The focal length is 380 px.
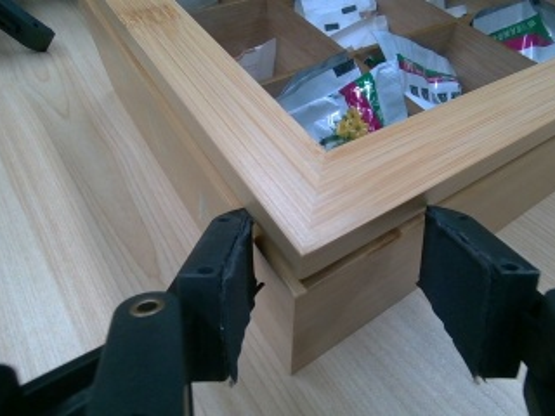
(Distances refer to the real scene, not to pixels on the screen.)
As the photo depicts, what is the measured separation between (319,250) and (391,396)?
0.339ft

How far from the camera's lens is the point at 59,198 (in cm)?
21.2

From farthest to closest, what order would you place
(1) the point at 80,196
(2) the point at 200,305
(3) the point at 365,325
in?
1. (1) the point at 80,196
2. (3) the point at 365,325
3. (2) the point at 200,305

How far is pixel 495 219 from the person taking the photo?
17.0 centimetres

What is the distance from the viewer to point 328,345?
0.153 metres

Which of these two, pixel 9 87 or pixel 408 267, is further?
pixel 9 87

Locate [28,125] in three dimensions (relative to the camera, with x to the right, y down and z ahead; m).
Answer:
(-0.156, -0.052, 0.248)

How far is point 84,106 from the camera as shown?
0.260 m

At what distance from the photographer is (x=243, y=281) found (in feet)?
0.266

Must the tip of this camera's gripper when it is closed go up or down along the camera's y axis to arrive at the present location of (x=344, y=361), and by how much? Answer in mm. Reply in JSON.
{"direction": "down", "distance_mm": 58}

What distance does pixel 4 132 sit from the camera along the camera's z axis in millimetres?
245

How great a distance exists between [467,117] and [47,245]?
19.5cm

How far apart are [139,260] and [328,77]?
123mm

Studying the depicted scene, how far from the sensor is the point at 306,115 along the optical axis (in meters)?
0.148

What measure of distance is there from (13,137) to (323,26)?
198 millimetres

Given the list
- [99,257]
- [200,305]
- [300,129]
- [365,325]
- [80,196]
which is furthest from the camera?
[80,196]

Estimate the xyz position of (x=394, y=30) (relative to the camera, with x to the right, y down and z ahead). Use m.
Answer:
(0.069, -0.104, 0.216)

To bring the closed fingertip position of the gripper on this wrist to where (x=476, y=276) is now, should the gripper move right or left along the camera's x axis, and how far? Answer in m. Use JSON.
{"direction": "right", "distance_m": 0.021}

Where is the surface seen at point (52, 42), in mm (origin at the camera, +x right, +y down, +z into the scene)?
(-177, -131, 311)

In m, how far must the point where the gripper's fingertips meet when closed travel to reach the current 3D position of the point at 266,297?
0.029

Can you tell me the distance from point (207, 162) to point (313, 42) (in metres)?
0.099

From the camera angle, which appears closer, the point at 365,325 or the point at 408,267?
the point at 408,267

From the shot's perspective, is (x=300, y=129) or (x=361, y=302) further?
(x=361, y=302)

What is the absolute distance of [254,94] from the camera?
0.107 meters

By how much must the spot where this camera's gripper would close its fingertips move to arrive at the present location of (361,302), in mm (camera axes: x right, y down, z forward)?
(11, 25, 12)

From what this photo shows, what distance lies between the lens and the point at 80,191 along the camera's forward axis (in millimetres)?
215

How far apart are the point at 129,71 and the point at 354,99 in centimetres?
10.3
